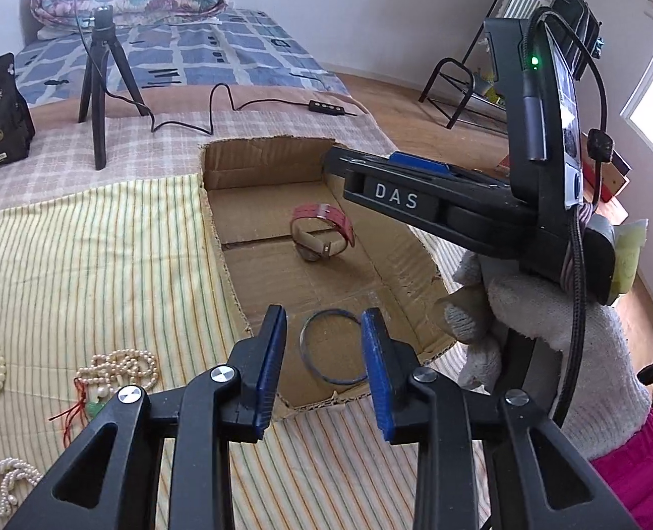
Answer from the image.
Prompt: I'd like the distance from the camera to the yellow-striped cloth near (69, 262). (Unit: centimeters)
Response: Around 21.5 cm.

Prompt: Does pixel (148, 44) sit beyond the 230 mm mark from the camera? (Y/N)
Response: Y.

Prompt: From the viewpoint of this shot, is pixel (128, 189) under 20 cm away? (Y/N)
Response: N.

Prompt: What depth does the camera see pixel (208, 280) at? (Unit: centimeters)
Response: Around 26.0 cm.

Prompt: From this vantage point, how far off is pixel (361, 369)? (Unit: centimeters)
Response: Around 25.3 cm.

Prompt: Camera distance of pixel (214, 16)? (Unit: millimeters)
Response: Around 809 mm.

